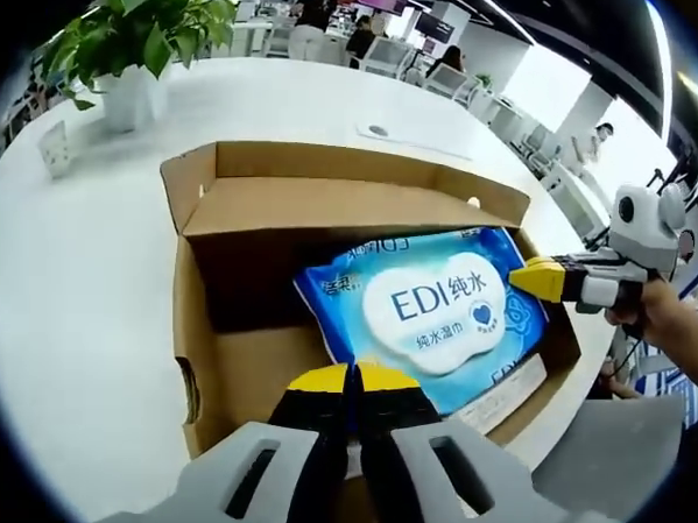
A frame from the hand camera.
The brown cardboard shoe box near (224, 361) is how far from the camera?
155mm.
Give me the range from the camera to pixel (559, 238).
464mm.
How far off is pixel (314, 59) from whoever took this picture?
1956mm.
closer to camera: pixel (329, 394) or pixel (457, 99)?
Pixel (329, 394).
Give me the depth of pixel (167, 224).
202mm.
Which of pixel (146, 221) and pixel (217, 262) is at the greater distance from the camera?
Pixel (146, 221).
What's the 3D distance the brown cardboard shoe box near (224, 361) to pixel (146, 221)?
173mm.
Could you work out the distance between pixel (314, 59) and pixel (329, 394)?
2902mm.
